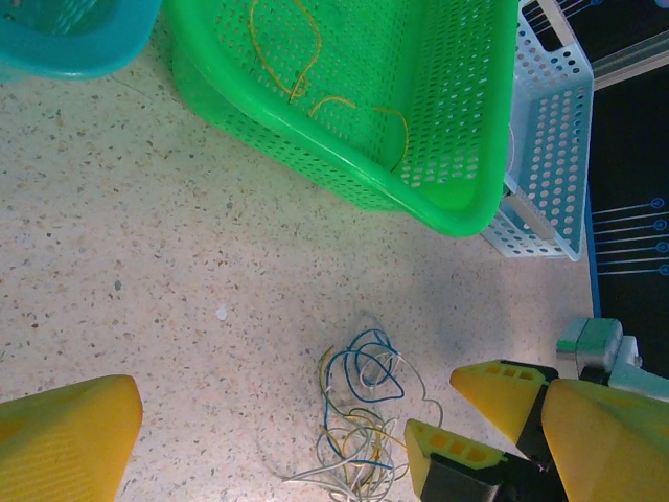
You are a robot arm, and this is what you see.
> With col = int(2 * x / width), which index would the light blue basket near 56,39 get, column 0 or column 1?
column 0
> Splitting the image down the middle and listing items per half, on which half's list, left or right, does the light blue basket near 56,39 not appear?
right
